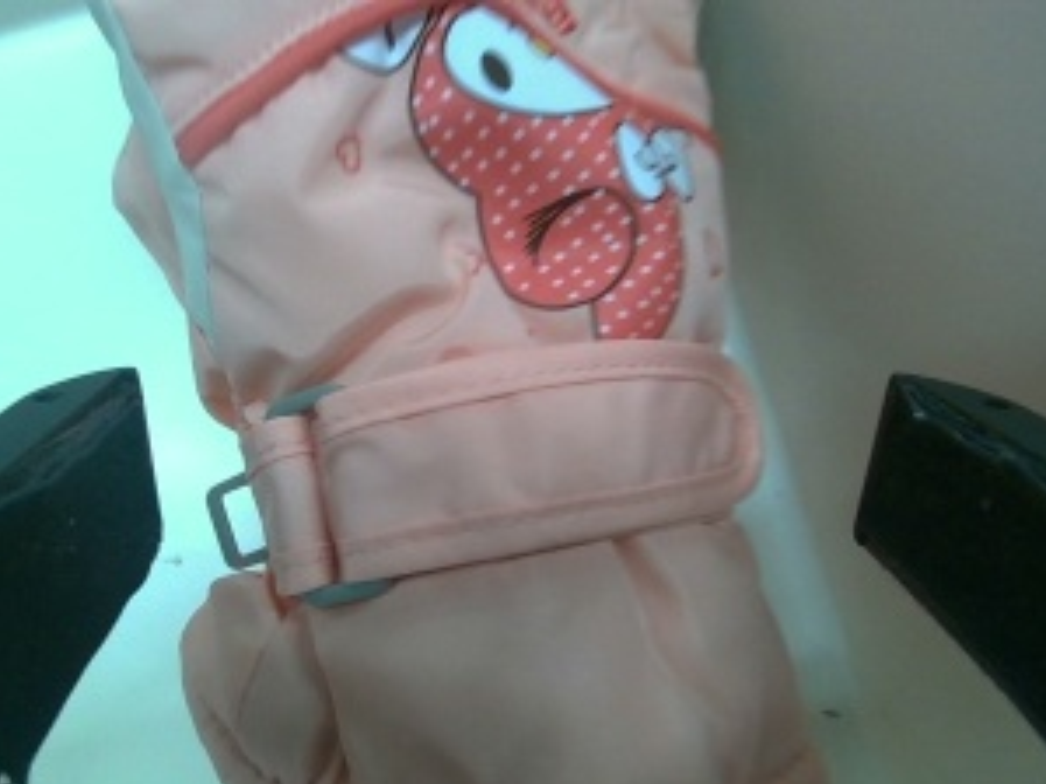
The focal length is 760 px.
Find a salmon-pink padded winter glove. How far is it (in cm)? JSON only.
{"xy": [418, 173], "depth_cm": 9.0}
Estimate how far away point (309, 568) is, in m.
0.09
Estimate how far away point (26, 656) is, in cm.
6.8
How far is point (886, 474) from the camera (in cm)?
8.9
